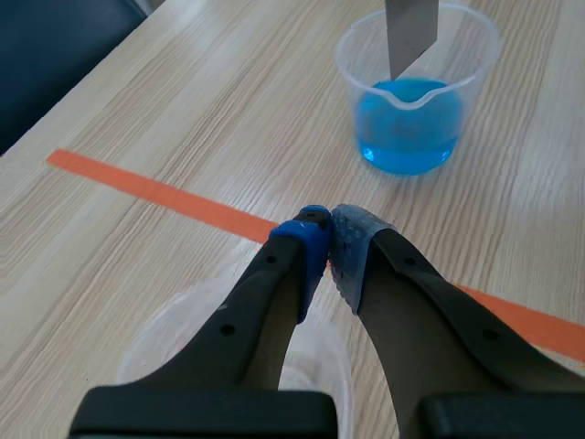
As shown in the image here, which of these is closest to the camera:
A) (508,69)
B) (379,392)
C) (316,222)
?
(316,222)

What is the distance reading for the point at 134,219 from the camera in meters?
0.30

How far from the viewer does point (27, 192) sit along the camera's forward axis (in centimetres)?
34.2

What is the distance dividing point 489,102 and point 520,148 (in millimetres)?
54

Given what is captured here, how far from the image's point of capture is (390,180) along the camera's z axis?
0.27 m

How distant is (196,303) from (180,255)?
0.04m

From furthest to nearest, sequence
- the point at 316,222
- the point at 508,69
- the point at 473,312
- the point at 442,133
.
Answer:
the point at 508,69, the point at 442,133, the point at 316,222, the point at 473,312

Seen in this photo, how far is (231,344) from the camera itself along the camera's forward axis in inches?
2.57

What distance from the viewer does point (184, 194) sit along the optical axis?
303mm

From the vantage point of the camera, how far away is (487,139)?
0.28m

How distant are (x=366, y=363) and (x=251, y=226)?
127mm

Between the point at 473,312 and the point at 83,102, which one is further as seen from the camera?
the point at 83,102

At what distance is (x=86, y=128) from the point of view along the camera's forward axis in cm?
38.2

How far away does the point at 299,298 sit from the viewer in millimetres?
105

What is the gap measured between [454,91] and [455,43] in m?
0.07

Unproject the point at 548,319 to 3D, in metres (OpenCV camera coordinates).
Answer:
(0.143, 0.053, 0.200)

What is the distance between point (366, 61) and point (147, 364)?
25.4 cm

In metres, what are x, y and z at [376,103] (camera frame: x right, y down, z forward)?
(0.047, -0.072, 0.211)

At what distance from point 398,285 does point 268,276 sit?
0.102 feet

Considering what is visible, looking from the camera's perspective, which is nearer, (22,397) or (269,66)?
(22,397)

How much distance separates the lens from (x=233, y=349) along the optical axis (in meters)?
0.06

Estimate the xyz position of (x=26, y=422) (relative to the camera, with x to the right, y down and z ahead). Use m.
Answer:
(-0.170, 0.124, 0.224)

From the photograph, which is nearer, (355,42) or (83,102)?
(355,42)
